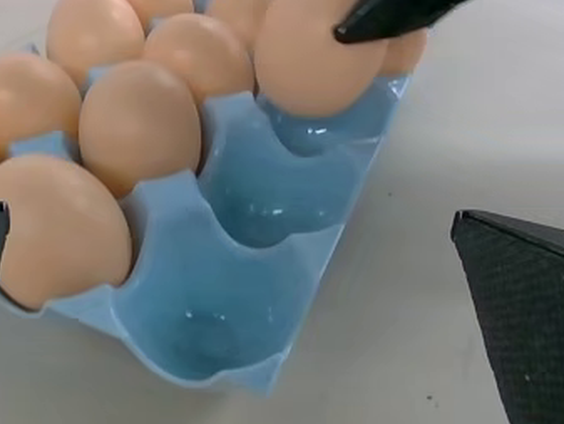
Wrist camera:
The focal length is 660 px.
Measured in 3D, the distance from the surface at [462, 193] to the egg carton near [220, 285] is eleven centimetres.
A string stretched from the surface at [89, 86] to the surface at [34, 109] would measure three centimetres.
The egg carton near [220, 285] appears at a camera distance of eighteen centimetres.
